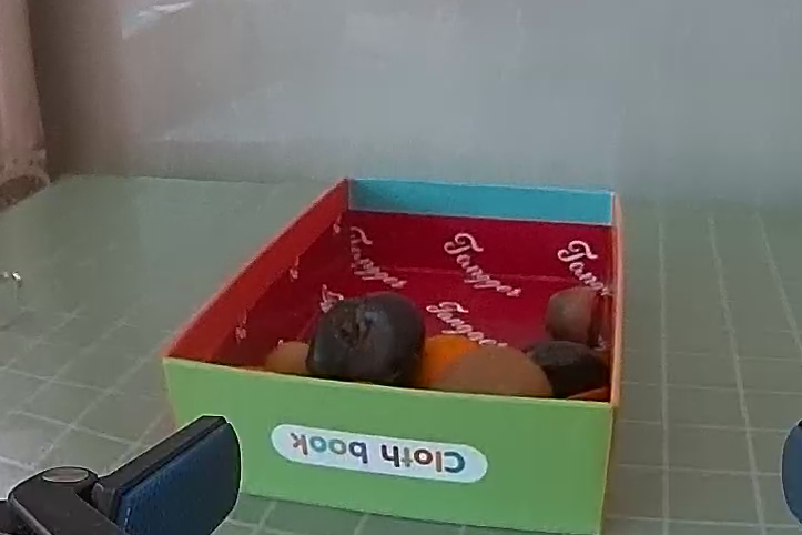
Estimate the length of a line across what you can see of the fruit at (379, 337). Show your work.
Physical span ~ 4.6 cm
Edge pixels: (312, 331), (422, 341)
Span in pixels = sqrt((422 - 312)**2 + (341 - 331)**2) = 110 px
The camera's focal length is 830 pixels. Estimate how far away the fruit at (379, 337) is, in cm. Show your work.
Distance = focal length * physical span / span in pixels = 830 * 4.6 / 110 = 34.7 cm
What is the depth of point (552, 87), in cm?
66.6
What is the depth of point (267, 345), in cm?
39.0
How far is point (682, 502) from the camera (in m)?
0.309
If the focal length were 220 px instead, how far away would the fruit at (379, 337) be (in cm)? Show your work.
Distance = focal length * physical span / span in pixels = 220 * 4.6 / 110 = 9.2 cm
